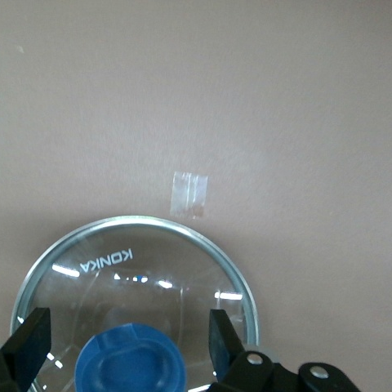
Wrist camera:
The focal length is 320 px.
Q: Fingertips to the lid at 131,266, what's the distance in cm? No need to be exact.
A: 6 cm.
